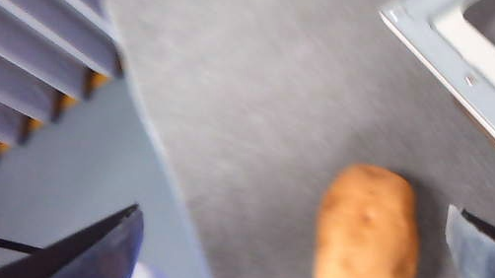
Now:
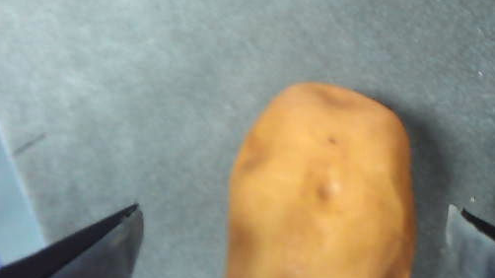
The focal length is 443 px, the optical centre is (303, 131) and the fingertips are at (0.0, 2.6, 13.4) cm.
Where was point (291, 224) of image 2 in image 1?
[350, 233]
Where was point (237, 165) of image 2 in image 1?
[320, 207]
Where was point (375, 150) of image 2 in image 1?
[393, 197]
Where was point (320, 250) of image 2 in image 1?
[365, 246]
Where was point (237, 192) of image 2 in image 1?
[321, 220]
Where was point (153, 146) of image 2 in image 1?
[269, 202]
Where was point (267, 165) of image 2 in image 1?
[337, 205]
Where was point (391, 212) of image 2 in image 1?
[402, 228]
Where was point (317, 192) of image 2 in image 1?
[363, 218]
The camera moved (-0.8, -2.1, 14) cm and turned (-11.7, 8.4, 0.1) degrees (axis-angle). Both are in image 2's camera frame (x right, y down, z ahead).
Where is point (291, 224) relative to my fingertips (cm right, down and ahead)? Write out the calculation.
In image 1: (350, 233)
Lens distortion: small
Corrected for the turn = (350, 233) rotated by (11.7, -8.4, -0.1) degrees = (284, 140)
Disparity in y = 140 - 224 = -84 px
Pixels from centre = 140 - 131 = 9 px
Depth = (focal length × move down - pixels from centre × move ahead) / disparity = (443 × (-2.1) - 9 × 14) / (-84) = (-930.3 - 126) / (-84) = -1056.3 / (-84) = 12.6 cm
Right of the camera = (x - centre x) × depth / focal length = (291 - 303) × 12.6 / 443 = -0.3 cm
Down from the camera = (y - centre y) × depth / focal length = (224 - 131) × 12.6 / 443 = 2.6 cm
Offset = (right, down, depth) - fingertips = (-0.3, 2.6, 12.6) - (0.0, 2.6, 13.4) = (-0.3, 0.0, -0.8) cm
Would closing now pinch that exact spot? yes
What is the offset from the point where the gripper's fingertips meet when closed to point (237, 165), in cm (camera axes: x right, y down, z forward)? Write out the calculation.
In image 1: (320, 207)
Lens distortion: small
Corrected for the turn = (320, 207) rotated by (11.7, -8.4, -0.1) degrees = (255, 116)
Disparity in y = 116 - 165 = -49 px
Pixels from centre = 116 - 131 = -15 px
Depth = (focal length × move down - pixels from centre × move ahead) / disparity = (443 × (-2.1) - (-15) × 14) / (-49) = (-930.3 - (-210)) / (-49) = -720.3 / (-49) = 14.7 cm
Right of the camera = (x - centre x) × depth / focal length = (237 - 303) × 14.7 / 443 = -2.2 cm
Down from the camera = (y - centre y) × depth / focal length = (165 - 131) × 14.7 / 443 = 1.1 cm
Offset = (right, down, depth) - fingertips = (-2.2, 1.1, 14.7) - (0.0, 2.6, 13.4) = (-2.2, -1.5, 1.3) cm
Would closing now pinch that exact spot? no
